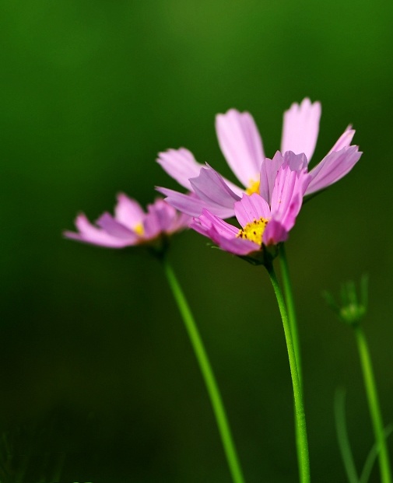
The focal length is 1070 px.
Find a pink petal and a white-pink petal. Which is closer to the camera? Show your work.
Pink petal: at (194, 204), depth: about 34.4 cm
White-pink petal: at (240, 144), depth: about 44.6 cm
Comparison: 34.4 < 44.6
Closer to the camera: pink petal
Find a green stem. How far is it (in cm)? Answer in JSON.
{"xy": [295, 334], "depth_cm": 34.0}
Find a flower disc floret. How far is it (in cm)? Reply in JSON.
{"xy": [254, 231], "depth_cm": 33.2}
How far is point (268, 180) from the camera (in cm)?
33.4
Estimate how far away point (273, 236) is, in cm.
31.2
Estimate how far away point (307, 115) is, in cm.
40.6
